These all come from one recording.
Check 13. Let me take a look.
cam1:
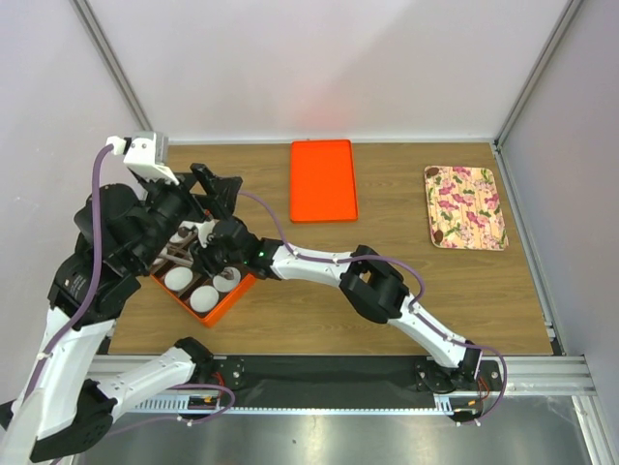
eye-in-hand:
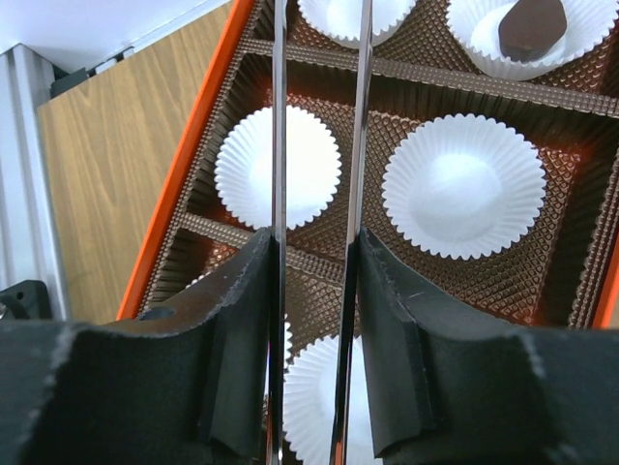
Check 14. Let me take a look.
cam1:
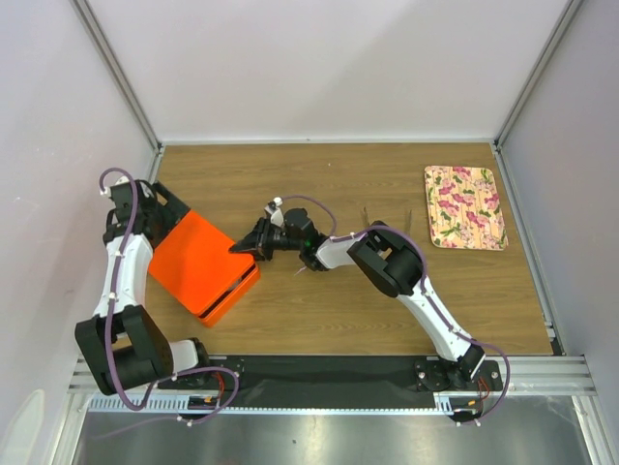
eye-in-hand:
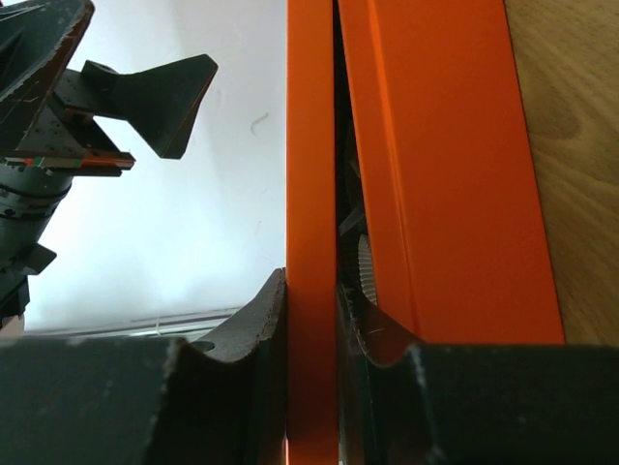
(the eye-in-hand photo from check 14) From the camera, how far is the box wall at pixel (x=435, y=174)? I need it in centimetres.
12.1 cm
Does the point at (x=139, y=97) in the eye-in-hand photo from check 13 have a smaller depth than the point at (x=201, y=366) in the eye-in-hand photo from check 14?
no
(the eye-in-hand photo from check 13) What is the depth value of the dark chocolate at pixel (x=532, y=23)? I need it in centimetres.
19.3 cm
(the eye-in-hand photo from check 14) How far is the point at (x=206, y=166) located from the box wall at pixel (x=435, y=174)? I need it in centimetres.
48.8 cm
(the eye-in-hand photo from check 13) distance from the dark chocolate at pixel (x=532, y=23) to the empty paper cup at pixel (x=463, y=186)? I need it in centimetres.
9.6 cm
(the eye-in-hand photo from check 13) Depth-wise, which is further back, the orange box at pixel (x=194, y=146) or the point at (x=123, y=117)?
the point at (x=123, y=117)
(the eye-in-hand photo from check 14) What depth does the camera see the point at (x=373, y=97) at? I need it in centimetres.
12.5 cm
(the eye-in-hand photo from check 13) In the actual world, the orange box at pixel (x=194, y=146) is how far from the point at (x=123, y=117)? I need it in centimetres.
12.6 cm
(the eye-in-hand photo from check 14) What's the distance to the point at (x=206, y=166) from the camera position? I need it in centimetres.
56.0 cm
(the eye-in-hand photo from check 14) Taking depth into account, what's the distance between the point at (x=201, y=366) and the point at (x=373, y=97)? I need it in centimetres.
11.0 cm
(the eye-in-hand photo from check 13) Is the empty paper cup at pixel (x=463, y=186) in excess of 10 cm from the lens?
yes
